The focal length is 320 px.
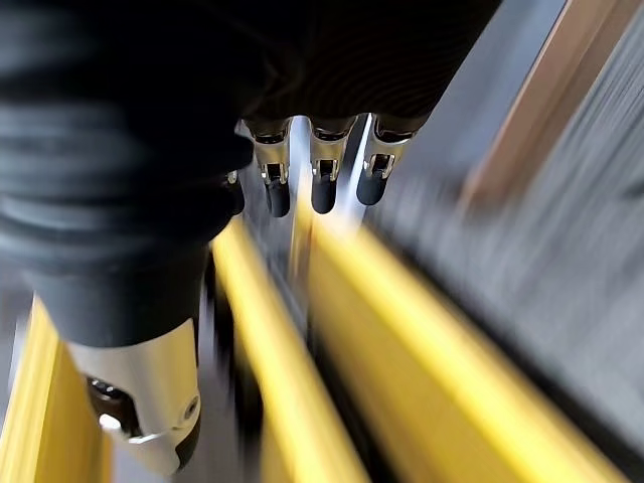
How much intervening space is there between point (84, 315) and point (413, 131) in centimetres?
11.1

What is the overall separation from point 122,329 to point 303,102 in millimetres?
66

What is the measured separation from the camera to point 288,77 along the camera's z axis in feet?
0.205

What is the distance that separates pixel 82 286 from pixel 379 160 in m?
0.127

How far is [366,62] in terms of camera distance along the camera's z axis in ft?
0.227

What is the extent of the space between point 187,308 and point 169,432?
3.2cm

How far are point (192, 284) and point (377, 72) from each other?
0.062 m

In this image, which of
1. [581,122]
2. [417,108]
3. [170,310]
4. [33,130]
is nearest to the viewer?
[33,130]

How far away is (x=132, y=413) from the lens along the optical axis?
6.7 cm

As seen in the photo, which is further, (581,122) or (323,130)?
(581,122)

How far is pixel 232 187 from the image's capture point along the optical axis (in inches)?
3.38

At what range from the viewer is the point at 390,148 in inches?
5.20

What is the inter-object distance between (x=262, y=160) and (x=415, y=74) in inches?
3.56

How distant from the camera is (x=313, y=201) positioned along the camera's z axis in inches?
7.72

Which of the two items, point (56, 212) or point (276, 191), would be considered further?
point (276, 191)

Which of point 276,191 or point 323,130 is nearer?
point 323,130

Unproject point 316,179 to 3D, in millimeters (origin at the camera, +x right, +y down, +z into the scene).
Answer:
(6, -42, 173)

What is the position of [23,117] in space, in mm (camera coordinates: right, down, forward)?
(-34, -17, 38)

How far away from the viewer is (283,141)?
14.2 centimetres

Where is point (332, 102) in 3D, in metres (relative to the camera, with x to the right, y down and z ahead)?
(0.007, -0.040, 0.081)

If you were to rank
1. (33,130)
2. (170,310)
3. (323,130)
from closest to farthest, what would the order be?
(33,130) → (170,310) → (323,130)

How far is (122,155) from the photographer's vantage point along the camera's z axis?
0.041 m

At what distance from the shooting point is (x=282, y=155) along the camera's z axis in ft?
0.490
